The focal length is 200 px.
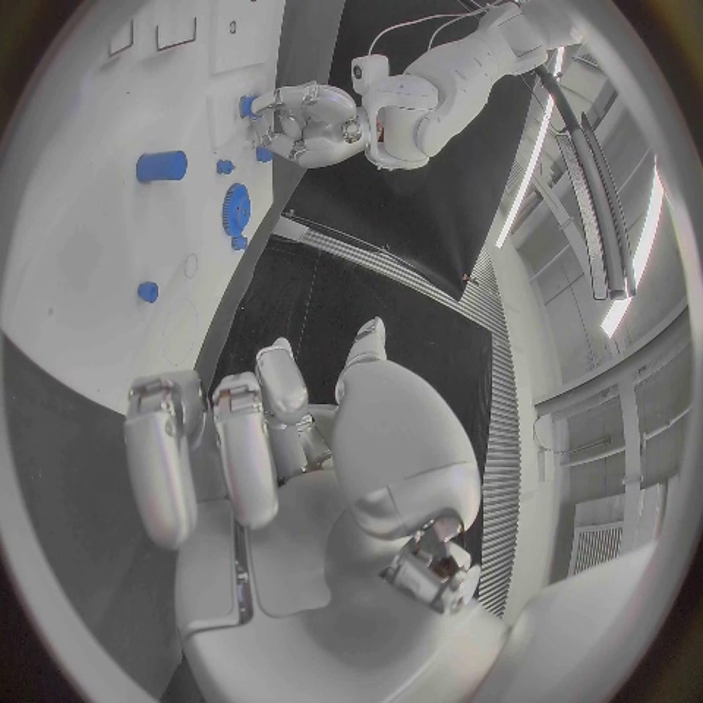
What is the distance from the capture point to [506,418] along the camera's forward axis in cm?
99.2

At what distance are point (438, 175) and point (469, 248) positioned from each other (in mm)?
422

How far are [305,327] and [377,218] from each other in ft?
1.990

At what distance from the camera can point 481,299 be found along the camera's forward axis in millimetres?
1282

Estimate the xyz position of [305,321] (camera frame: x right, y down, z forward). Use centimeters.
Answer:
(-16.6, -10.8, 86.5)

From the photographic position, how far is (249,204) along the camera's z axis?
0.803 ft

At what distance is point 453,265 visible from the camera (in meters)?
1.097

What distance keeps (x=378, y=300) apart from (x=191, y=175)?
2.979 feet

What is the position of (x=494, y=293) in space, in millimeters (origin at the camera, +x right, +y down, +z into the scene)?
(1289, -398, 1375)

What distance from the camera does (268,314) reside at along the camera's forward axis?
828mm

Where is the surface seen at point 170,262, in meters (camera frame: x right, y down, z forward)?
(-0.167, -0.069, 0.142)

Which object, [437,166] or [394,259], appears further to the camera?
[394,259]

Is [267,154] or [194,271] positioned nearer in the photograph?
[194,271]

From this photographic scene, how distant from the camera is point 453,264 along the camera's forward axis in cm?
109.4

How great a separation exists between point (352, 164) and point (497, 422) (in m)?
1.415

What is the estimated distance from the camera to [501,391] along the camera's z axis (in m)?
1.047

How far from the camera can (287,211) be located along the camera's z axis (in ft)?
3.035

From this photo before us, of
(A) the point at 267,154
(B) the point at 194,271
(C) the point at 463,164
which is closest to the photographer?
(B) the point at 194,271

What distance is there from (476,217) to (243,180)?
4.047ft

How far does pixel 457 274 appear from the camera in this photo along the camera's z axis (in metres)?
1.131

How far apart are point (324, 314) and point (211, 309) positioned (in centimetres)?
65.7

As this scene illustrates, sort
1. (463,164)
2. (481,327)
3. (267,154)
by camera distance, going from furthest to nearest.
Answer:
(481,327) > (463,164) > (267,154)

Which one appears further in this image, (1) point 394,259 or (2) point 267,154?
(1) point 394,259
